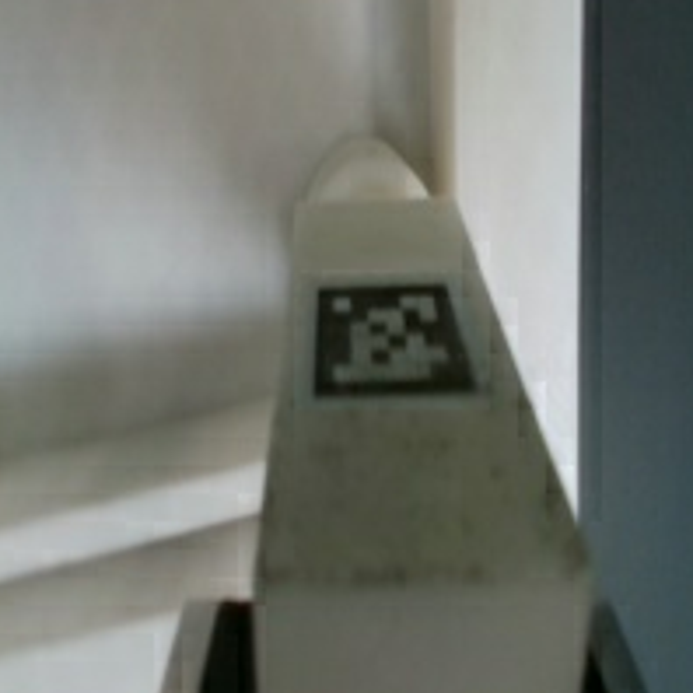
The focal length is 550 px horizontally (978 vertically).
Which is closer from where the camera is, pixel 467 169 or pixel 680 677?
pixel 467 169

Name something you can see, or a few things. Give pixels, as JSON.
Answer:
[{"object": "leg", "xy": [404, 418]}]

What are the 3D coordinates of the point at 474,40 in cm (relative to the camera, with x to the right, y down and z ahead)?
(2.7, -3.6, 11.5)

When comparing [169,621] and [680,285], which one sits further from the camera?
[680,285]

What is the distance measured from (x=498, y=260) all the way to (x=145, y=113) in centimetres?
8.8

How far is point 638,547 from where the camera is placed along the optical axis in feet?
0.55

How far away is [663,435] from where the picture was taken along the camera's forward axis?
0.16m

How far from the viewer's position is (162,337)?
0.15 m

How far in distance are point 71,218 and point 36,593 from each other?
2.04 inches

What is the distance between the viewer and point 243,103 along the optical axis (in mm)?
140

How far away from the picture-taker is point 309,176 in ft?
0.47

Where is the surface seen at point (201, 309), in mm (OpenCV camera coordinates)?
(-38, -5, 146)

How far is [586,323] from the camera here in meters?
0.16

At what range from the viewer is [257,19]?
0.448 feet

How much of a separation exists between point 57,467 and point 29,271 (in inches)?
1.14

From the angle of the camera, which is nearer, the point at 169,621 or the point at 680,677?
the point at 169,621

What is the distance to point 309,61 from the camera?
0.14m

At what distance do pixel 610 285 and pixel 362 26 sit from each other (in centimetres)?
8.0
